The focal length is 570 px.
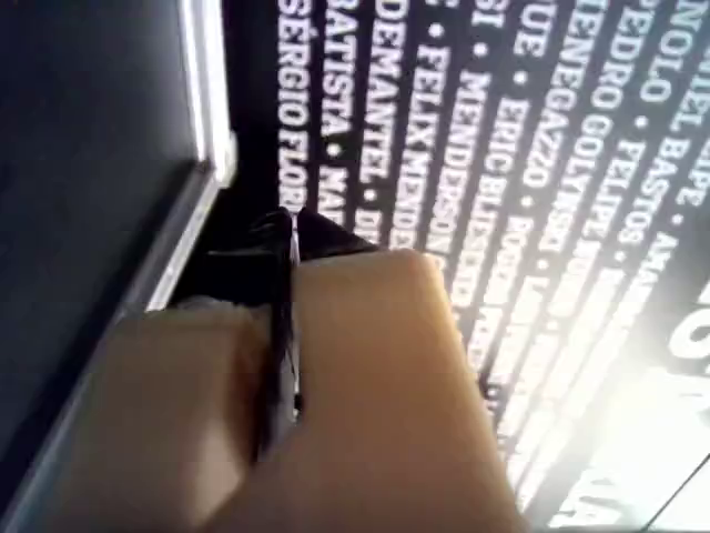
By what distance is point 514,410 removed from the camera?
87.3cm

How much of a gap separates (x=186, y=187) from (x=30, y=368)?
229mm

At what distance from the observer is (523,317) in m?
0.74

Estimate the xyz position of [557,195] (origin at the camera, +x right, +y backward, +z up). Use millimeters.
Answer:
(208, -620, 99)

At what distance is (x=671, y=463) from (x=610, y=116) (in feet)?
1.95

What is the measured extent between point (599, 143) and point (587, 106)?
0.140 feet

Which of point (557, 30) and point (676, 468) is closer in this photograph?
point (557, 30)

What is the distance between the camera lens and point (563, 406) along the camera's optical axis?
2.778 feet

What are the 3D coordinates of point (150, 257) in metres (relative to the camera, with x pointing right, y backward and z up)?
(-0.173, -0.472, 0.026)

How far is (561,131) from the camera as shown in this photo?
22.52 inches

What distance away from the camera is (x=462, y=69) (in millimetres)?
549

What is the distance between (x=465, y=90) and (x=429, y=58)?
4.7 cm

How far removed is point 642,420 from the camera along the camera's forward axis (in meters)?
0.83

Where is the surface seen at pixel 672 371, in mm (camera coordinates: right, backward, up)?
(409, -758, -108)

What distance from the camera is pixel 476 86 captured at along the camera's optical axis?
0.56 m

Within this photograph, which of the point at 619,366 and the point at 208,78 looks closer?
the point at 208,78

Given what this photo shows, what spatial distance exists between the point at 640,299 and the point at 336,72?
438 millimetres

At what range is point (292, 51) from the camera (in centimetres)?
55.9

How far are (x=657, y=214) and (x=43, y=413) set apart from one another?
59.4cm

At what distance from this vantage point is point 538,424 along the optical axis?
0.89 meters

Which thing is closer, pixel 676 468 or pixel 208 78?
pixel 208 78
